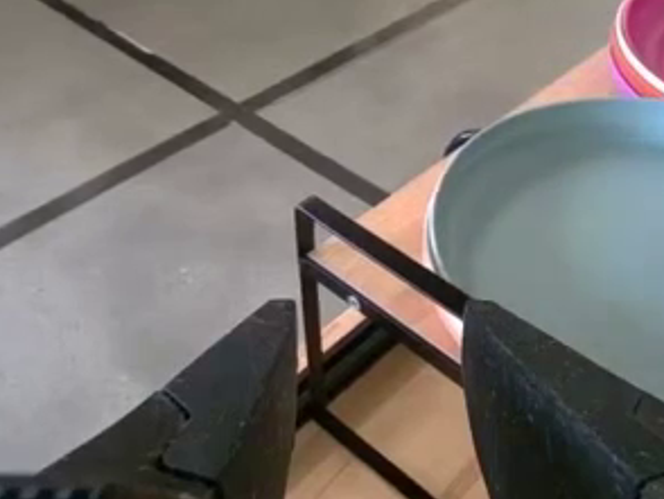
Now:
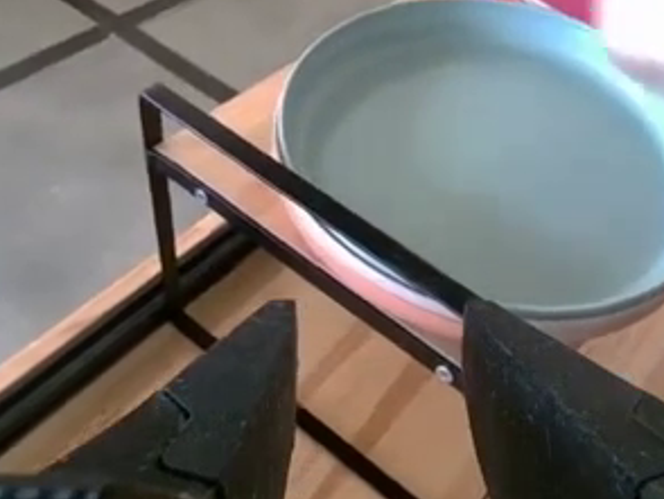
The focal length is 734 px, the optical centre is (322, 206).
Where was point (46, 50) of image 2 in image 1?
[172, 139]
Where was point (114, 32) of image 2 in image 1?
[234, 120]
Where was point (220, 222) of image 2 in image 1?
[361, 318]
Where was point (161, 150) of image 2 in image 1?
[313, 257]
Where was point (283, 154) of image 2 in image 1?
[437, 265]
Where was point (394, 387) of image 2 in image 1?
hidden
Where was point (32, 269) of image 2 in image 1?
[160, 350]
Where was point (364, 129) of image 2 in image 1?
[515, 235]
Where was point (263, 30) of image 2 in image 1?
[376, 111]
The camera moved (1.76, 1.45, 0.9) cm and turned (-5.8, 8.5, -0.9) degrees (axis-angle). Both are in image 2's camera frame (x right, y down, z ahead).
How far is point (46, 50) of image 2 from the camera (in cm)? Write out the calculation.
Match in image 1: (172, 139)
Lens distortion: small
Corrected for the turn = (172, 139) rotated by (5.8, -8.5, 0.9) degrees = (53, 55)
Shift in x = 53 − 46 = 7 px, too small to triangulate
Depth ≈ 205.9 cm
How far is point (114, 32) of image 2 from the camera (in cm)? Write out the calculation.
Match in image 1: (234, 120)
Lens distortion: small
Corrected for the turn = (234, 120) rotated by (5.8, -8.5, 0.9) degrees = (120, 37)
Shift in x = 120 − 114 = 6 px, too small to triangulate
Depth ≈ 215.8 cm
